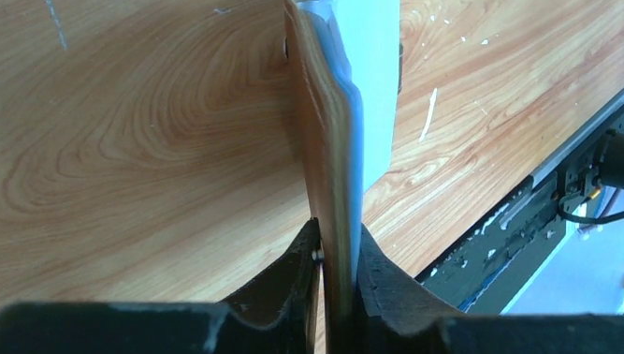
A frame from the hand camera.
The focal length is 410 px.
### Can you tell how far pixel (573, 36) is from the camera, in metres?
~0.348 metres

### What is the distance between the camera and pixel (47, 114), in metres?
~0.133 metres

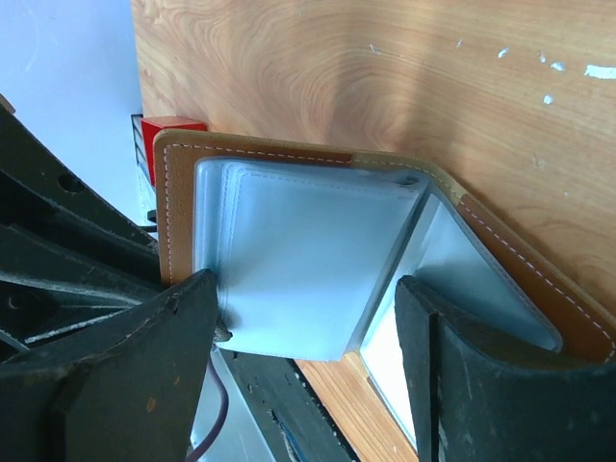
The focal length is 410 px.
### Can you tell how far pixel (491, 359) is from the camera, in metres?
~0.069 metres

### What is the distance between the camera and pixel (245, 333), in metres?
~0.164 metres

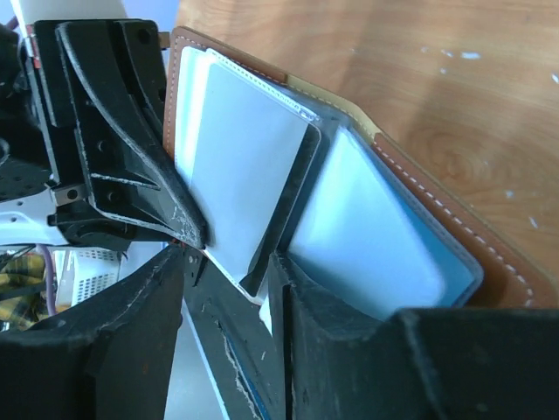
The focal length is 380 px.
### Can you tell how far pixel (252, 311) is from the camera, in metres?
~0.329 metres

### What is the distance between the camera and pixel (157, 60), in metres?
~0.194 metres

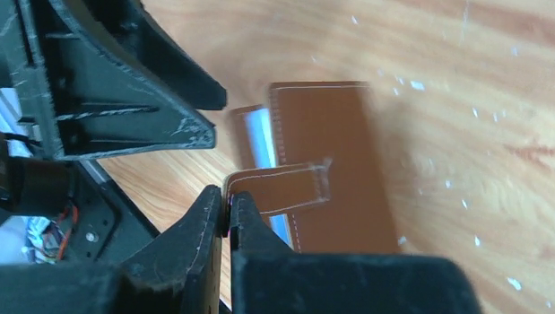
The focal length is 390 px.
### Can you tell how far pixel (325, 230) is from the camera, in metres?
~0.192 metres

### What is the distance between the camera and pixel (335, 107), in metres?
~0.222 metres

